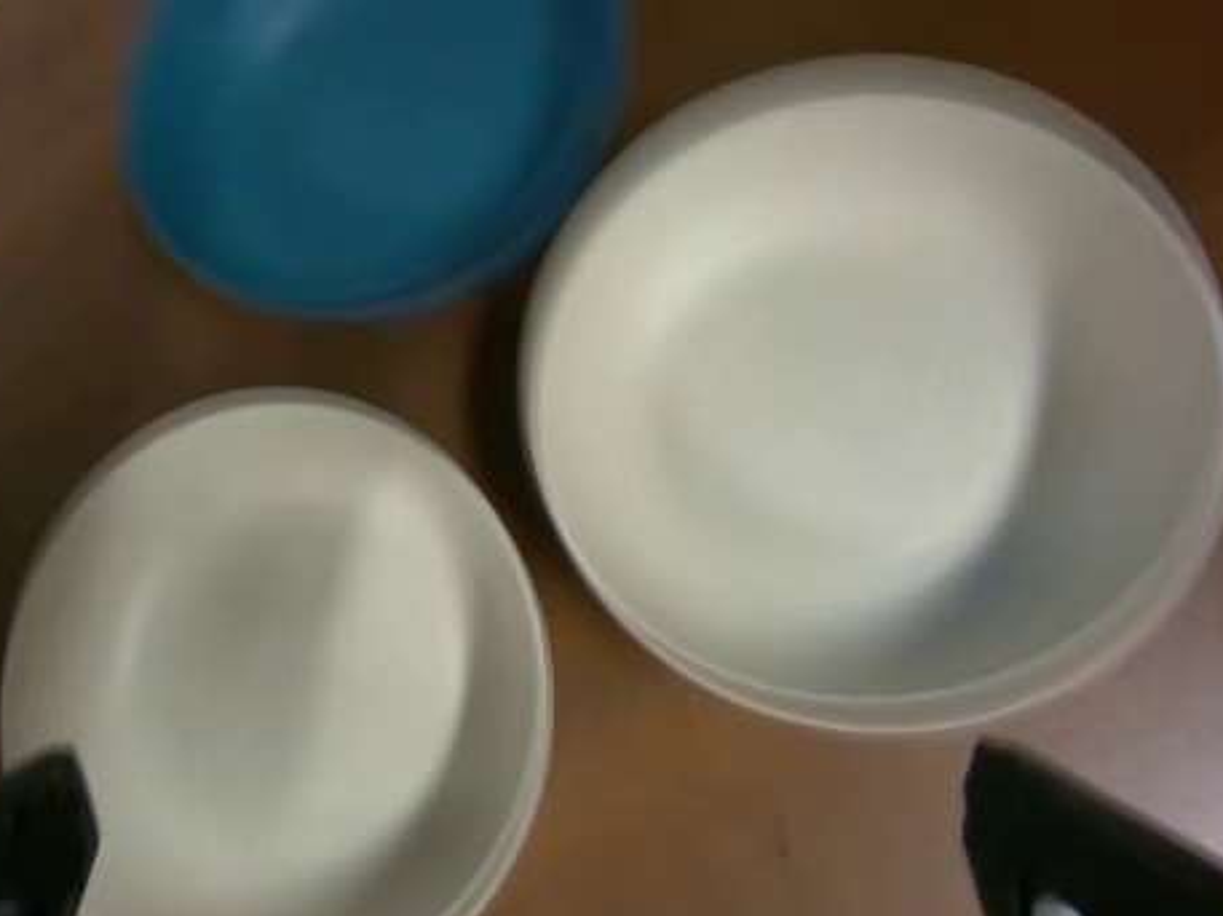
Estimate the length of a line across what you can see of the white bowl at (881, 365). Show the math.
Physical size ≈ 25.6 cm
Edges: (814, 62), (946, 727)
Size in pixels = sqrt((946 - 814)^2 + (727 - 62)^2) = 678 px
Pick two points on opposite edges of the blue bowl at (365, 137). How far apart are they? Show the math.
Physical size ≈ 19.0 cm
Edges: (127, 159), (598, 159)
Size in pixels = 598 - 127 = 471 px
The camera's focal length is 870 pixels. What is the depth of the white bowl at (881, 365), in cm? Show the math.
Distance = focal length * physical size / size in pixels = 870 * 25.6 / 678 = 32.8 cm
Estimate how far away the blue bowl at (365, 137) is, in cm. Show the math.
Distance = focal length * physical size / size in pixels = 870 * 19.0 / 471 = 35.1 cm
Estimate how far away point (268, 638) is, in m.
0.343
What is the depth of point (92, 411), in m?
0.385
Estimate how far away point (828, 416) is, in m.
0.314
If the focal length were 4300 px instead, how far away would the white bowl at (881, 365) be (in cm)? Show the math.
Distance = focal length * physical size / size in pixels = 4300 * 25.6 / 678 = 162.4 cm
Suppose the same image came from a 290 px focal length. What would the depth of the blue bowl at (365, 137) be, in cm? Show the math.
Distance = focal length * physical size / size in pixels = 290 * 19.0 / 471 = 11.7 cm
